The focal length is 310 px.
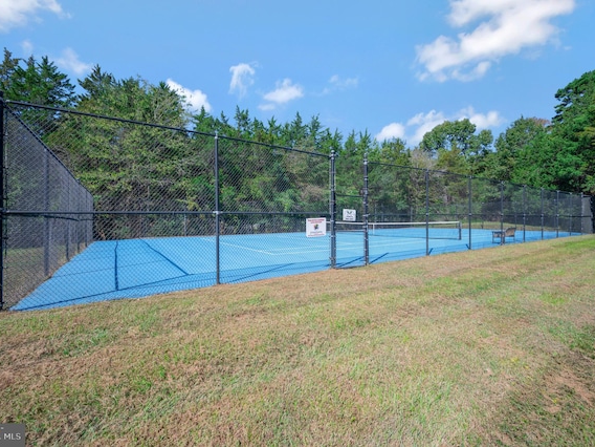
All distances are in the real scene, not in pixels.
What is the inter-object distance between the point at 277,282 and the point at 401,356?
3.09 m

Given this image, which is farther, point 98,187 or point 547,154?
point 547,154

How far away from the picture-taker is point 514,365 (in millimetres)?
2536

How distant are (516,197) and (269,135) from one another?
20.0 m

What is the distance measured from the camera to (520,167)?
33101 mm

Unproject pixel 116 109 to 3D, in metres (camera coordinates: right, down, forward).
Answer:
(-11.30, -7.11, 18.85)

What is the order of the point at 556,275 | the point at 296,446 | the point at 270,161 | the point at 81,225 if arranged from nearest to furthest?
1. the point at 296,446
2. the point at 556,275
3. the point at 81,225
4. the point at 270,161

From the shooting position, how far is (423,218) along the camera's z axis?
26003 mm

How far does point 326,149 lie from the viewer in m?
31.7

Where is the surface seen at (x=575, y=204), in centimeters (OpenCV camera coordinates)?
(1655, -116, 1886)

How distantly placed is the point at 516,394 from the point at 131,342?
312 cm

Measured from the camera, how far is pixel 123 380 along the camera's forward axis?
7.12 ft

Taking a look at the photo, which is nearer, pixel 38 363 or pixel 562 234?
pixel 38 363

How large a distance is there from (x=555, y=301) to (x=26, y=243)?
8.01 meters

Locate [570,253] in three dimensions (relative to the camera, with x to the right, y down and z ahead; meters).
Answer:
(8.08, 0.88, 9.38)

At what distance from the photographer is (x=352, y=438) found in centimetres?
165

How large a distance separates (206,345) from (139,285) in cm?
323

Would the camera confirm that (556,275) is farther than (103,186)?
No

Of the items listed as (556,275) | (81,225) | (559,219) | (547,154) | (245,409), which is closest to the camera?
(245,409)

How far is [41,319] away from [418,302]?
459cm

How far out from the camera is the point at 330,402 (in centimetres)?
196

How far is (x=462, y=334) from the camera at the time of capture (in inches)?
123

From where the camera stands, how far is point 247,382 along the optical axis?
219 centimetres
